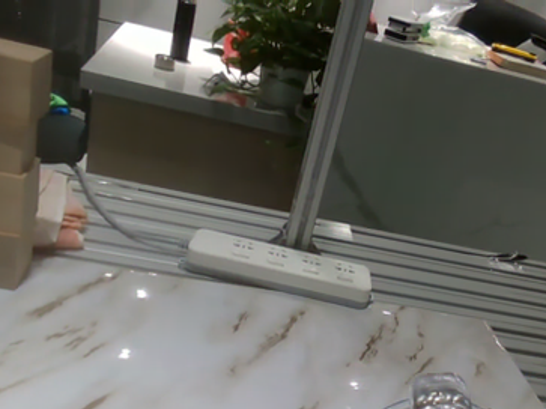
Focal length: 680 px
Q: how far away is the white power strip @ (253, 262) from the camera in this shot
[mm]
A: Depth: 799 millimetres.
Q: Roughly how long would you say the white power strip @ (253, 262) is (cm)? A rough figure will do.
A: I'd say 22 centimetres.
